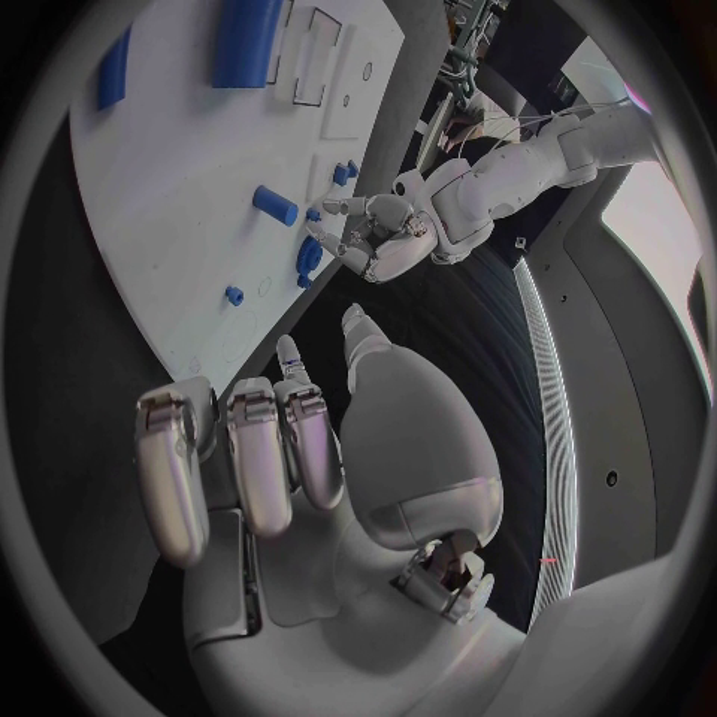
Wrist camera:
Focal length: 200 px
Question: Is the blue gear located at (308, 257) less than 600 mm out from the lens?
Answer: yes

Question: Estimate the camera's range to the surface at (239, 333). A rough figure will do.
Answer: The camera is 223 mm from the surface at (239, 333).

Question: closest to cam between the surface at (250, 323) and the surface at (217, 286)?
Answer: The surface at (217, 286) sits closer.

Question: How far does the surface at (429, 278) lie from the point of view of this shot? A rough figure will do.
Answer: Around 1366 mm.

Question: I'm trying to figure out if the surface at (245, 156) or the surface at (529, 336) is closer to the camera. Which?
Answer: I'd say the surface at (245, 156).

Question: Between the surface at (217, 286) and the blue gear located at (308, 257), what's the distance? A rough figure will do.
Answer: Straight line: 165 mm.

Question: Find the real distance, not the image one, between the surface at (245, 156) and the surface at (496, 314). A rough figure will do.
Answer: Around 1959 mm.

